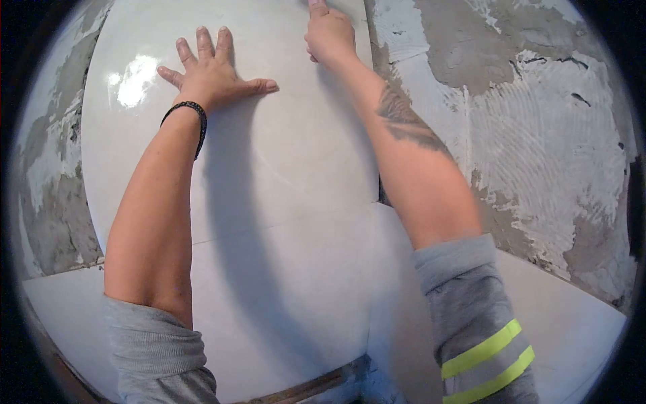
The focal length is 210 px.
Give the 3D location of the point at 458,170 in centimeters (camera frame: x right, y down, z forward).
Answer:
(12.7, -3.6, 17.0)

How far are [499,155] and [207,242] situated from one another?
1.499 feet

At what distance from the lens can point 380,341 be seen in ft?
2.013

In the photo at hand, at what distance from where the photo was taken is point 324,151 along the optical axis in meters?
0.382

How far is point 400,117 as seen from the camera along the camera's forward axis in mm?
189

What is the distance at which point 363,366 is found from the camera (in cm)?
68.8

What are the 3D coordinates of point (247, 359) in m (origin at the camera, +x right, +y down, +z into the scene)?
(-0.201, 0.380, 0.389)

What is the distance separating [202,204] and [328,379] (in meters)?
0.788

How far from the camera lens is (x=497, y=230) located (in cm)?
22.5

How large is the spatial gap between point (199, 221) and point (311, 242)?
223 millimetres

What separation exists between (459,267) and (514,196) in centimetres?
16.2

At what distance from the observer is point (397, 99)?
0.637 feet

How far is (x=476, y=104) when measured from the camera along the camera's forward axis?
8.46 inches

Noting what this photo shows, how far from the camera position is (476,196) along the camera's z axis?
25.5 centimetres

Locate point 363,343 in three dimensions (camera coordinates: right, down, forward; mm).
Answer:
(129, 487, 627)

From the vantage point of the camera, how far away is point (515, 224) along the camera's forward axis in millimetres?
197

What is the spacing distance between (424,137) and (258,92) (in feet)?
0.820
